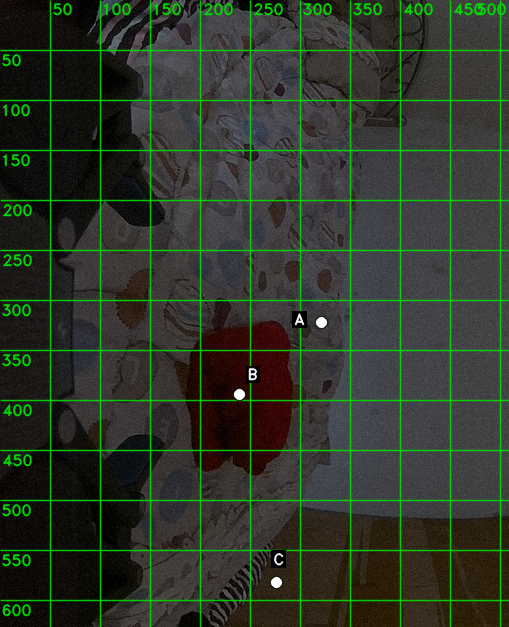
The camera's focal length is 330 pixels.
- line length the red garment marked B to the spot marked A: 0.49 metres
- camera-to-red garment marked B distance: 0.36 metres
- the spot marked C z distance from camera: 0.95 metres
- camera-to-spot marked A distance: 0.82 metres
